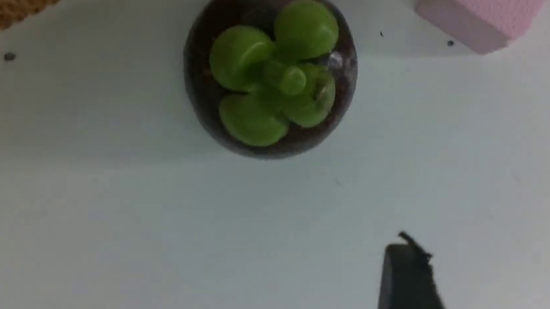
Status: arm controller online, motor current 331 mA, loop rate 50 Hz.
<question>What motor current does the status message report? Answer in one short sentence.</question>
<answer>The motor current is 331 mA.</answer>
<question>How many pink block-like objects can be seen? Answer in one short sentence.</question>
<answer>There is one pink block-like object.</answer>
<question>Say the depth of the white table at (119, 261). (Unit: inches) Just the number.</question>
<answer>9.2</answer>
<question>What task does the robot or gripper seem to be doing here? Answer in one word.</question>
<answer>Reaching</answer>
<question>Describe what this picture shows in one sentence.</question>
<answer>A view from above of a pale surface with a dark round object topped by rounded green lobes, part of a pink block and a brown textured item at the upper corners, and a dark gripper-like shape at the bottom edge.</answer>
